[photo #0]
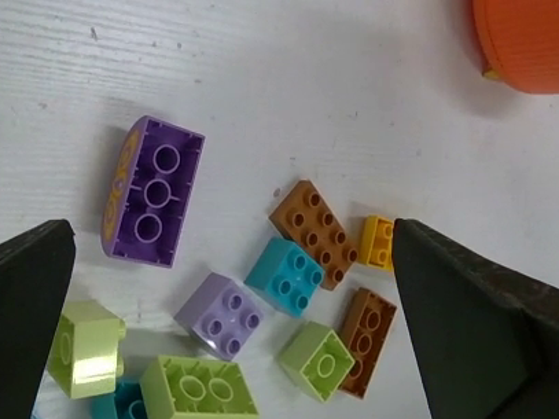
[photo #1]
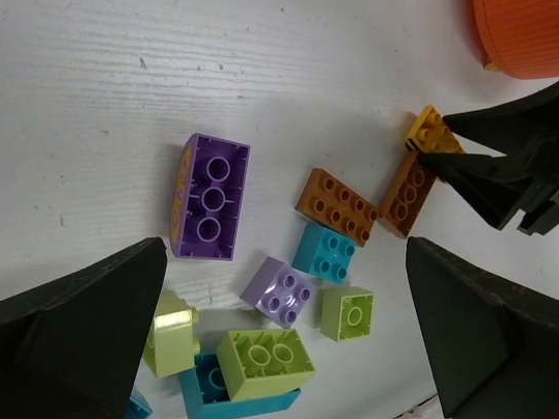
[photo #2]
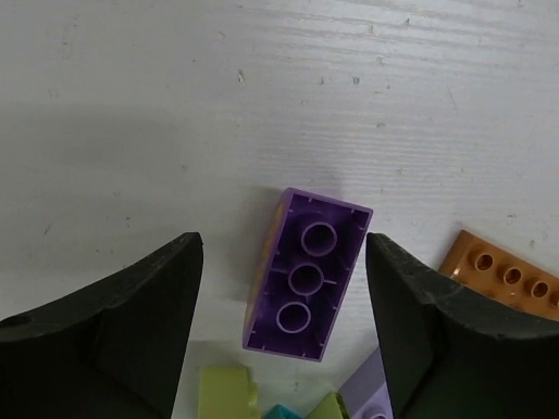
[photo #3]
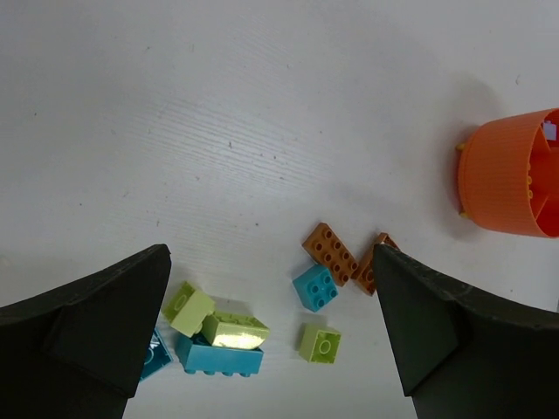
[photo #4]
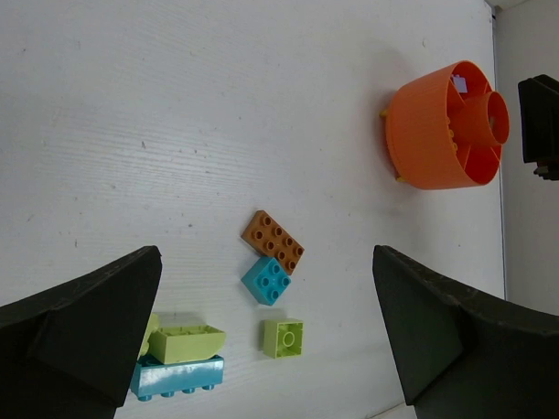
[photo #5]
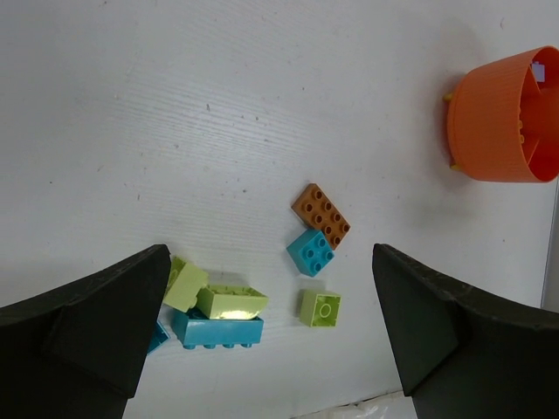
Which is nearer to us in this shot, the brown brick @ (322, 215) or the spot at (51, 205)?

The spot at (51, 205)

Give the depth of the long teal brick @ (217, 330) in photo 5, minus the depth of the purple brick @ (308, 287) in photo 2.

9.6 cm

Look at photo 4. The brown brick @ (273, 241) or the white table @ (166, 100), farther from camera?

The brown brick

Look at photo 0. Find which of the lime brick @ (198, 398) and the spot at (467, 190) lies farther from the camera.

The spot at (467, 190)

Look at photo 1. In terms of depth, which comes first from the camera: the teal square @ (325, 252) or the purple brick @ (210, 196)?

The purple brick

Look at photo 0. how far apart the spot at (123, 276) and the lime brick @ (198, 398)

About 6.6 cm

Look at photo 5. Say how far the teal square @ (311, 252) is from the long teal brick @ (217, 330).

About 10.7 cm

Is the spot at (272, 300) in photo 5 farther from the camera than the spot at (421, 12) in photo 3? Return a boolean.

False

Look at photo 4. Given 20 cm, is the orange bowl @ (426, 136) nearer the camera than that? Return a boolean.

False

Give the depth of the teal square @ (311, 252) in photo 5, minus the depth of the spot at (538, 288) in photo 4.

-39.1 cm

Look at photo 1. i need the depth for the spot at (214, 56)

About 22.8 cm

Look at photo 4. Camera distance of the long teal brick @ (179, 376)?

About 24.9 cm

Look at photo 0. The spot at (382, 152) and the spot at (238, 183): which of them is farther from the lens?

The spot at (382, 152)

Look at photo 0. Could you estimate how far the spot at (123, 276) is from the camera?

About 25.5 cm

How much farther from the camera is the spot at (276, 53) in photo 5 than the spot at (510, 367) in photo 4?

23.4 cm

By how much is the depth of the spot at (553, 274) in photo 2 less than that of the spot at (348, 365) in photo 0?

13.2 cm

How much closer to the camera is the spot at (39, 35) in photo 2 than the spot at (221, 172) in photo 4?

17.1 cm

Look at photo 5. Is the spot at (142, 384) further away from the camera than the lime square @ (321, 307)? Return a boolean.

False

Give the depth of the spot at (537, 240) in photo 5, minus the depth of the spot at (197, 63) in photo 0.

33.3 cm

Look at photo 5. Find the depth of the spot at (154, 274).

About 13.5 cm

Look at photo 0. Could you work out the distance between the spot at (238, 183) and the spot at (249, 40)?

About 7.8 cm

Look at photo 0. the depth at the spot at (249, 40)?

About 28.7 cm

